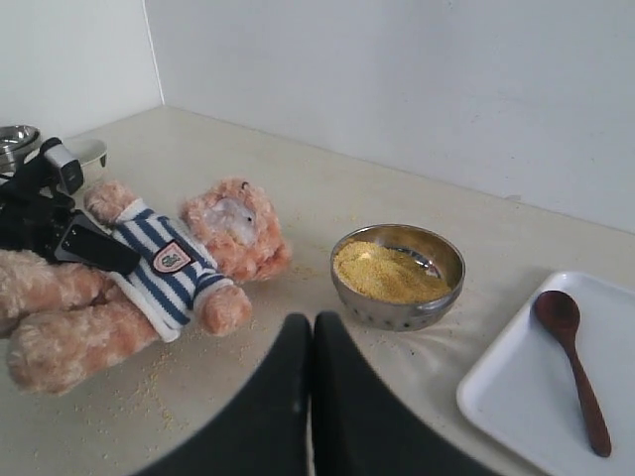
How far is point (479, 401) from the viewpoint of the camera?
0.44 m

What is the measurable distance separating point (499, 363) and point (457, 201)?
1.035ft

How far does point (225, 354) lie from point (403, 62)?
496 mm

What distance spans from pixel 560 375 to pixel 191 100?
0.91m

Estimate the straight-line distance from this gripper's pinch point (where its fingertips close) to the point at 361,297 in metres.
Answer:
0.35

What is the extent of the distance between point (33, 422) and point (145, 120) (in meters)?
0.77

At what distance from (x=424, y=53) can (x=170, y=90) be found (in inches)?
25.44

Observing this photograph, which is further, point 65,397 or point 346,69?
point 346,69

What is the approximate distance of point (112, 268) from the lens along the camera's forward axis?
40.1 centimetres

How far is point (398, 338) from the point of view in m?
0.51

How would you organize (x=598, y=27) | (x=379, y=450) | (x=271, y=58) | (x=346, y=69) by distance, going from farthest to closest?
(x=271, y=58), (x=346, y=69), (x=598, y=27), (x=379, y=450)

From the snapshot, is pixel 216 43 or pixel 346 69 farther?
pixel 216 43

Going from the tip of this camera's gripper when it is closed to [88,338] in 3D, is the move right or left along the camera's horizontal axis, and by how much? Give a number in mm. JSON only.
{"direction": "left", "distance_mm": 167}

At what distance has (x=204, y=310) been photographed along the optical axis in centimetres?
39.7

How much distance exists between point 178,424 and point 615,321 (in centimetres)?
44.7

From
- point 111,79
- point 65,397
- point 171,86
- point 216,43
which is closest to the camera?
point 65,397

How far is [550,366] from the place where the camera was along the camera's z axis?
1.542ft

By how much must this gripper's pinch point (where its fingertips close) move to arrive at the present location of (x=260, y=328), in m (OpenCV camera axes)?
(-0.059, 0.088, 0.406)

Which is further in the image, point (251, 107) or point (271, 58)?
point (251, 107)

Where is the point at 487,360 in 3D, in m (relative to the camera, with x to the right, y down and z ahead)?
(0.164, 0.137, 0.469)

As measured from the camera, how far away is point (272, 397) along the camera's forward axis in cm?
7.9

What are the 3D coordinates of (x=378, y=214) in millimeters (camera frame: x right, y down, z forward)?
(93, -4, 718)

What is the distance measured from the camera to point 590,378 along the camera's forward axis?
457 millimetres

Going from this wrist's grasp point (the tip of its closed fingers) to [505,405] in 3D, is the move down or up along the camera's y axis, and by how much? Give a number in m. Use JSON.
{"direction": "down", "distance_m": 0.134}

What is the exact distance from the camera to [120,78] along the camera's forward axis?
105.4cm

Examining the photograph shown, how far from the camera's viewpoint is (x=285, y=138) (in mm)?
969

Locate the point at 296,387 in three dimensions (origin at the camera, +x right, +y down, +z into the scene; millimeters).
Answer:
(-3, 29, 83)
